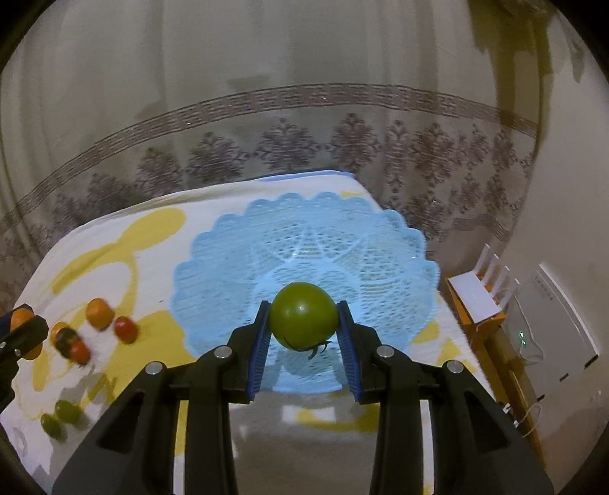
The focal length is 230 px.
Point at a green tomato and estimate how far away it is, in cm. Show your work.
Pixel: (303, 316)
Edge pixels: (276, 294), (327, 339)
Apparent size = √((327 − 276)² + (339 − 294)²) = 68 px
True size ≈ 3.3 cm
Depth = focal length × true size / apparent size = 230 × 3.3 / 68 = 11.2 cm
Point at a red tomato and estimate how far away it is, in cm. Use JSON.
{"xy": [125, 329], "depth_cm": 18.3}
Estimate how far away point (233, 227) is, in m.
0.243
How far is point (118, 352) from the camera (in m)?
0.179
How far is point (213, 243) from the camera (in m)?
0.223
